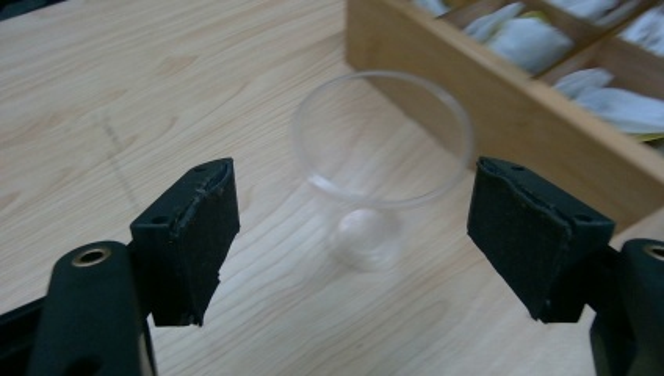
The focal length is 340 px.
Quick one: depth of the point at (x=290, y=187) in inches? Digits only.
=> 9.1
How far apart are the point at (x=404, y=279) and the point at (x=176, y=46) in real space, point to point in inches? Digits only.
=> 11.6
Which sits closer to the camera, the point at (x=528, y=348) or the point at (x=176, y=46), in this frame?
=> point at (x=528, y=348)
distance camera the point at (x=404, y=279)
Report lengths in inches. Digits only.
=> 7.7
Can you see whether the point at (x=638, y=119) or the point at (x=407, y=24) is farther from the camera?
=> point at (x=407, y=24)
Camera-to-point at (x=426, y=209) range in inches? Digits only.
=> 8.6
